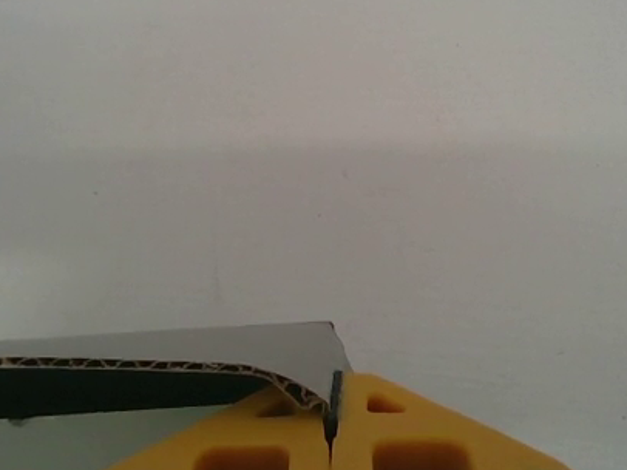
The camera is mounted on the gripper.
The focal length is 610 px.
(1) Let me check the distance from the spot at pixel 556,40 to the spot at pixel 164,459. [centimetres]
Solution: About 22.9 centimetres
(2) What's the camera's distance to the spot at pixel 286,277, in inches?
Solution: About 8.8 inches
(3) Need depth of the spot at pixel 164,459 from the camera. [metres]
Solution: About 0.071 metres
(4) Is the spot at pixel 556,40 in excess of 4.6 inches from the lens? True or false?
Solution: True
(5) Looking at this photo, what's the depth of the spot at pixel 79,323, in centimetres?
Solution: About 23.1 centimetres
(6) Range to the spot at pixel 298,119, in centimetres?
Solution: About 24.5 centimetres
